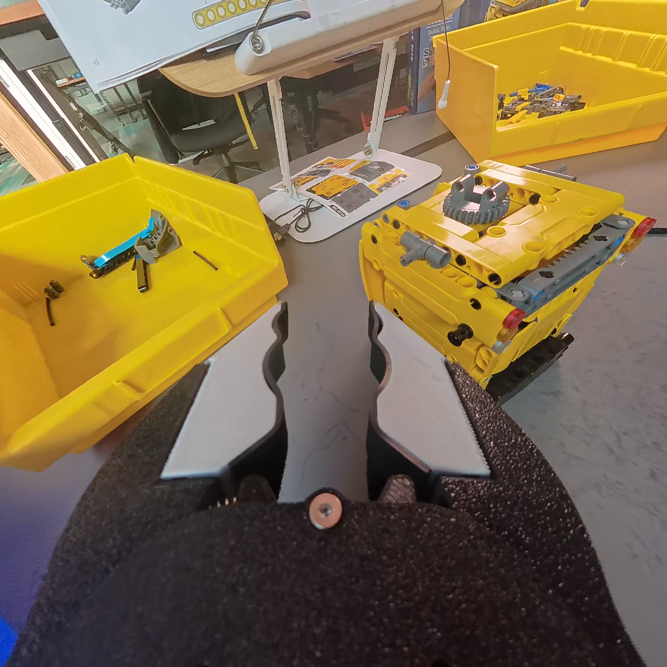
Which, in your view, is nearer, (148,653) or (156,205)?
(148,653)

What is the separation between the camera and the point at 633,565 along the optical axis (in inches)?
4.76

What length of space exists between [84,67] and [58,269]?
0.24 metres

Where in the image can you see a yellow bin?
[249, 310]

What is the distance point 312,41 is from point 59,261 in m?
0.37

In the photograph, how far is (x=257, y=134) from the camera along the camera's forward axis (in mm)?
2880

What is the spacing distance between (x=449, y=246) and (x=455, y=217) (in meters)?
0.03

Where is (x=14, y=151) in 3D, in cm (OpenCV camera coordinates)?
(-182.0, -103.6, 159.4)

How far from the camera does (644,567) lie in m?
0.12

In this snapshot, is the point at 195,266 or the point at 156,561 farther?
the point at 195,266

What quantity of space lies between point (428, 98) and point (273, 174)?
0.32 m

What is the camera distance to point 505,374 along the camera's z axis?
0.16 meters

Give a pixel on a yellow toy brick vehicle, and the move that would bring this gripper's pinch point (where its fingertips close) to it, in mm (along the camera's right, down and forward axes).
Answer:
(469,252), offset (54, -18, -42)

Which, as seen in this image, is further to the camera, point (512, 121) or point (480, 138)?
point (512, 121)

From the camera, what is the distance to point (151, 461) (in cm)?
6.4

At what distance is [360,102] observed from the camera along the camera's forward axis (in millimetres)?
2888

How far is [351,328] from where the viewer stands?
9.29 inches

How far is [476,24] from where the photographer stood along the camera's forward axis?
447mm

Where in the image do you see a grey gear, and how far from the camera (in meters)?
(474, 205), 0.131 meters

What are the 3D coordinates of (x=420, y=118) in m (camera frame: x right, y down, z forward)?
(0.161, -0.399, 0.521)
